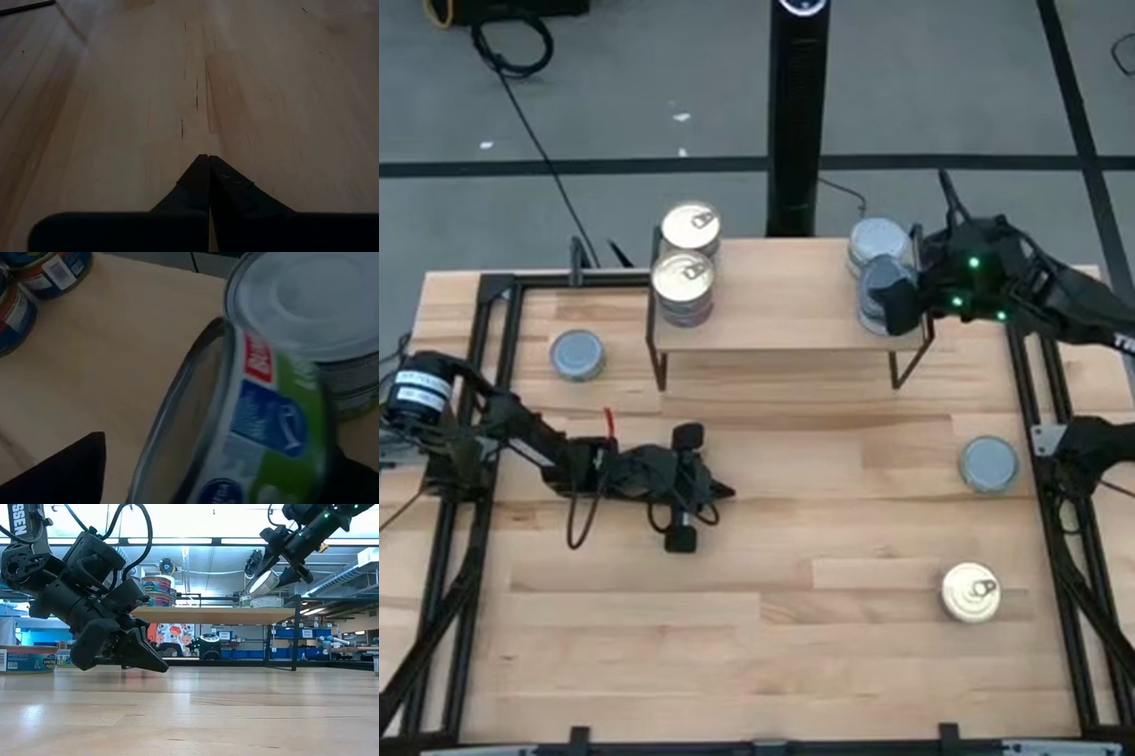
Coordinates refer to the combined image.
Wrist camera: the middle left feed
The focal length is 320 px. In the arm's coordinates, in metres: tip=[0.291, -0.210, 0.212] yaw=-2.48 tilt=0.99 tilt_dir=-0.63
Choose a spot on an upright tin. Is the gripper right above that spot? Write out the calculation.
Upright tin: at (346, 299)
Going straight down, the gripper lands at: (237, 494)
Offset right in the image ≈ 0.066 m
Offset up in the image ≈ 0.062 m
Image right, in the arm's axes = (cos(yaw), sin(yaw)) = (cos(-2.48), sin(-2.48)) = (-0.789, -0.614)
Image up, in the arm's axes = (-sin(yaw), cos(yaw)) = (0.614, -0.789)
Move = offset right · image right + offset up · image up = 0.066 · (-0.789, -0.614) + 0.062 · (0.614, -0.789) = (-0.014, -0.089) m
Target = tip + move = (0.291, -0.210) + (-0.014, -0.089) = (0.277, -0.299) m
Length of the move = √((-0.014)² + (-0.089)²) = 0.090 m
Lined up (within 0.02 m)? 0.090 ≥ 0.02, so no
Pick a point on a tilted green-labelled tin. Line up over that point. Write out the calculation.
Tilted green-labelled tin: at (258, 445)
Going straight down, the gripper lands at: (237, 494)
Offset right in the image ≈ 0.024 m
Offset up in the image ≈ -0.016 m (measured parallel to the ground, though from here the point appears above the landing spot)
Image right, in the arm's axes = (cos(yaw), sin(yaw)) = (cos(-2.48), sin(-2.48)) = (-0.789, -0.614)
Image up, in the arm's axes = (-sin(yaw), cos(yaw)) = (0.614, -0.789)
Move = offset right · image right + offset up · image up = 0.024 · (-0.789, -0.614) + (-0.016) · (0.614, -0.789) = (-0.029, -0.002) m
Target = tip + move = (0.291, -0.210) + (-0.029, -0.002) = (0.262, -0.212) m
Length of the move = √((-0.029)² + (-0.002)²) = 0.029 m
Already lined up (within 0.02 m)? 0.029 ≥ 0.02, so no
